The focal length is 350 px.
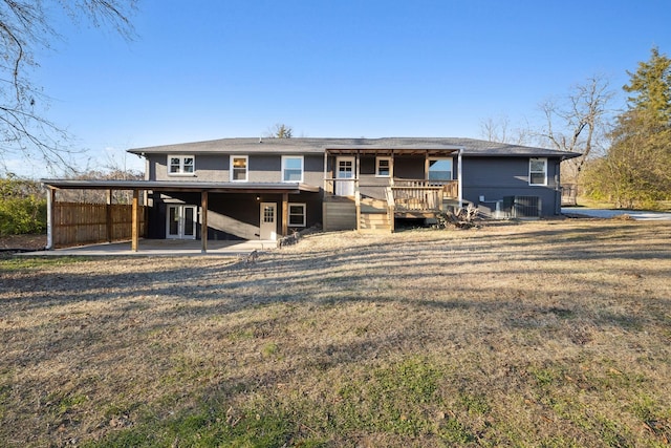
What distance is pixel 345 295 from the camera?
538 cm

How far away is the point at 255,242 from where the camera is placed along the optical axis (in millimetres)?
15266

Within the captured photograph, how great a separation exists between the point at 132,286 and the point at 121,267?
8.98 feet

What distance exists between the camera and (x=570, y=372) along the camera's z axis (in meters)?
2.91

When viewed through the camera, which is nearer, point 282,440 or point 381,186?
point 282,440

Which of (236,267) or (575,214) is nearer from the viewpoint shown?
(236,267)

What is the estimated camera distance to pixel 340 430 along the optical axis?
2.29 metres

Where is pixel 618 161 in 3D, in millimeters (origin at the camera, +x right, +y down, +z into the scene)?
(18514, -4122, 23000)

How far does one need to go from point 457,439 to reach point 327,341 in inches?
69.6

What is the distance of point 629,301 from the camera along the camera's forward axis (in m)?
4.46

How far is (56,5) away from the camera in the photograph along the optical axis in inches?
293

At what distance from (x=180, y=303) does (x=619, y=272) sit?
7128 millimetres

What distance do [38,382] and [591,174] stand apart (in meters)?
30.5

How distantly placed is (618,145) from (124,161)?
131 ft

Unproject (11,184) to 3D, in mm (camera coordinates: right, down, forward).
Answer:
(-14458, -1775, 15641)

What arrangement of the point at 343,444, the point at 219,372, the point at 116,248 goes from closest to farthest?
1. the point at 343,444
2. the point at 219,372
3. the point at 116,248

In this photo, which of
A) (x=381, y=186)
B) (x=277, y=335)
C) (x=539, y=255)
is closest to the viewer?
(x=277, y=335)

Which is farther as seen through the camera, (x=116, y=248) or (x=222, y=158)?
(x=222, y=158)

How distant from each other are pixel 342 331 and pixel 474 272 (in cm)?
344

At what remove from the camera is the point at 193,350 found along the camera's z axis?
3.59 m

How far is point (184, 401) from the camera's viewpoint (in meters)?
2.67

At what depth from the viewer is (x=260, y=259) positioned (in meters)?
9.41

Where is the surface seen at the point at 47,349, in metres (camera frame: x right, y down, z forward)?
(-3.03, 1.33, 3.70)
